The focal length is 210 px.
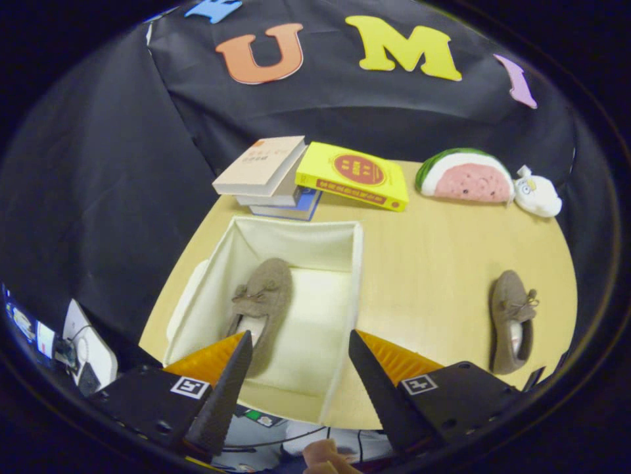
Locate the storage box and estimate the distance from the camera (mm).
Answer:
(339, 247), 306 mm

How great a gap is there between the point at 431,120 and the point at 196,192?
1.043 metres

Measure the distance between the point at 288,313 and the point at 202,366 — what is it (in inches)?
11.09

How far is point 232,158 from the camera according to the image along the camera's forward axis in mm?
849

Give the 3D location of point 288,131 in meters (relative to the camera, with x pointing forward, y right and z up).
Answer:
(0.709, -0.099, 0.462)

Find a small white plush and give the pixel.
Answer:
(538, 194)

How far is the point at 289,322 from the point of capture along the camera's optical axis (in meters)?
0.339

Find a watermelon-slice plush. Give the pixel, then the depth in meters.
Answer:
(464, 176), 0.401 meters

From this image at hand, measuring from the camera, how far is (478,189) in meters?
0.404

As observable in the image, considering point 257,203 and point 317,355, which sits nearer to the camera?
point 317,355

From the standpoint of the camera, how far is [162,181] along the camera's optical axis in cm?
68.6

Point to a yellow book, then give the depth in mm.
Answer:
(354, 176), 468 mm

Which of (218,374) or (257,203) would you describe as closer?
(218,374)

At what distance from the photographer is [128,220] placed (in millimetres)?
589

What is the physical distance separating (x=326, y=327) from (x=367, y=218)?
291mm

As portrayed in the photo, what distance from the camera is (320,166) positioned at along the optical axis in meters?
0.471

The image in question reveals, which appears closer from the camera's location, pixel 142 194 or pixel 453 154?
pixel 453 154

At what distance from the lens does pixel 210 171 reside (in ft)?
2.934

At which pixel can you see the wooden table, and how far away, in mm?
(437, 263), 371 mm

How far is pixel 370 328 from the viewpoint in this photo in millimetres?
315

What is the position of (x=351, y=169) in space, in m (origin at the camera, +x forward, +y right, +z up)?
(0.481, 0.087, 0.185)

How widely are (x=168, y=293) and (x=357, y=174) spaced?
57.8 centimetres
